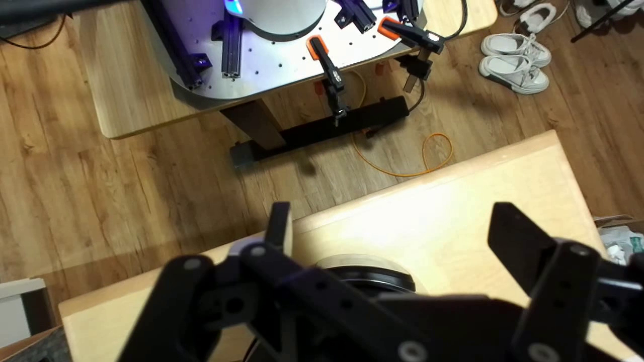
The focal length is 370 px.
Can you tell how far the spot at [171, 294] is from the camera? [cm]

9.5 cm.

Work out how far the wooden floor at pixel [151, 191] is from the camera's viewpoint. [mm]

1455 mm.

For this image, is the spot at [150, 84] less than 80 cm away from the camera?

Yep.

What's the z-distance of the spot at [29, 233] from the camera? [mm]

1460 mm.

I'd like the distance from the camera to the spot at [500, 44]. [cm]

140.0 cm.

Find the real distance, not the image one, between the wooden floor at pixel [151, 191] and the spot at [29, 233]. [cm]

51.2 cm.

